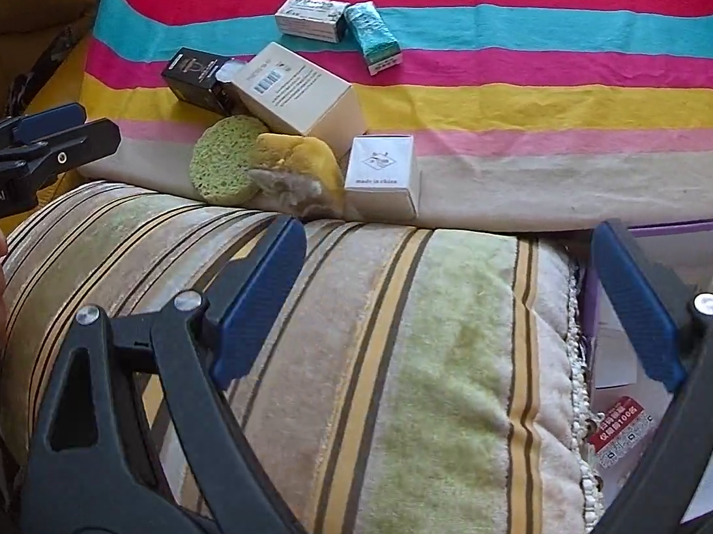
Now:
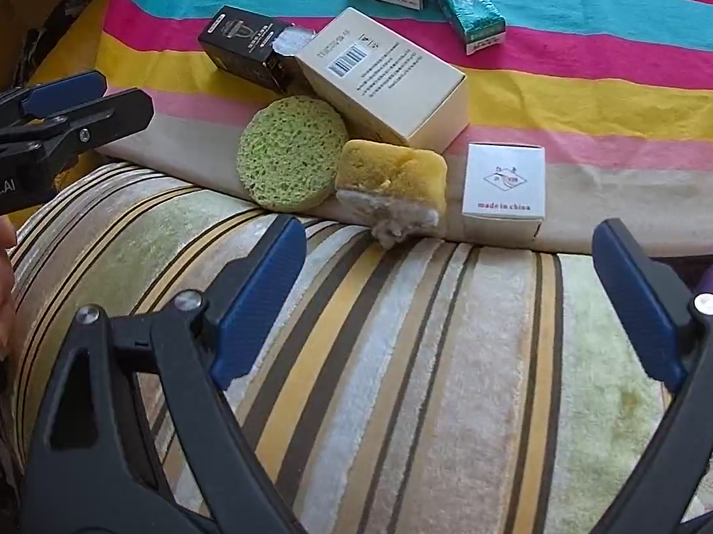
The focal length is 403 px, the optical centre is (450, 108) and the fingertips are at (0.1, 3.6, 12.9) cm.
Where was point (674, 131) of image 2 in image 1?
[554, 122]
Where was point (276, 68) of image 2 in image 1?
[220, 94]
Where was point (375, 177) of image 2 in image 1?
[274, 158]
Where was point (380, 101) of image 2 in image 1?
[288, 109]
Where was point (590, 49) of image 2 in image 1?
[477, 61]
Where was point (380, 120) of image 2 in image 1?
[287, 123]
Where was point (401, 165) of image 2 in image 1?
[293, 148]
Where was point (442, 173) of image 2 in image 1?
[326, 155]
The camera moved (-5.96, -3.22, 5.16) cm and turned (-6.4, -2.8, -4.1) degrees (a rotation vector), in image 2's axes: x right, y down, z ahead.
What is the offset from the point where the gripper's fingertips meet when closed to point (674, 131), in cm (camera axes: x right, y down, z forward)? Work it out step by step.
Same point in image 1: (554, 122)
Lens distortion: too large to triangulate
Estimated depth ≈ 24.6 cm
Right of the camera ≈ 15.5 cm
Down from the camera ≈ 1.6 cm
From the fingertips = (right, down, depth) - fingertips = (15.5, 1.6, 24.6) - (0.1, 3.6, 12.9) = (15.4, -2.0, 11.7) cm
Between the fingers? no
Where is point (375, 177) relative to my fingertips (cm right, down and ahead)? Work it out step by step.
Same point in image 1: (274, 158)
Lens distortion: too large to triangulate
Estimated depth ≈ 17.1 cm
Right of the camera = (x - centre x) × depth / focal length = (375 - 450) × 17.1 / 403 = -3.2 cm
Down from the camera = (y - centre y) × depth / focal length = (177 - 108) × 17.1 / 403 = 2.9 cm
From the fingertips = (right, down, depth) - fingertips = (-3.2, 2.9, 17.1) - (0.1, 3.6, 12.9) = (-3.3, -0.7, 4.2) cm
Between the fingers? no
